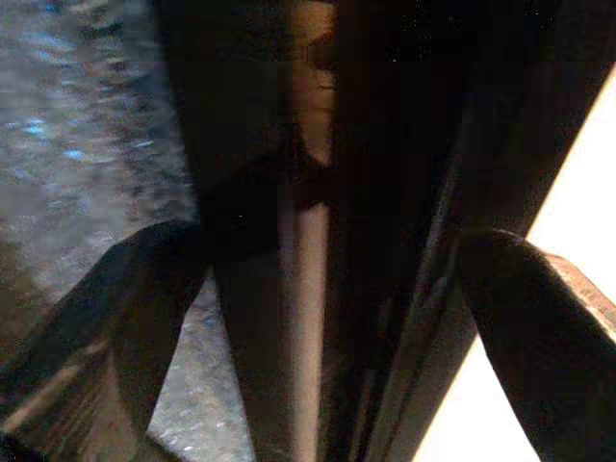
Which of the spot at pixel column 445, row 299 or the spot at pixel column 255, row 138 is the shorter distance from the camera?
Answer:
the spot at pixel column 255, row 138
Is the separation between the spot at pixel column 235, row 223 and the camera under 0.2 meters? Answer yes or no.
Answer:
yes
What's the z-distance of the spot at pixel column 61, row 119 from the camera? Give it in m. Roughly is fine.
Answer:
roughly 0.08 meters
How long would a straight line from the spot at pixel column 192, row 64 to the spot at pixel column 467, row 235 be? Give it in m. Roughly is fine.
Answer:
roughly 0.07 meters
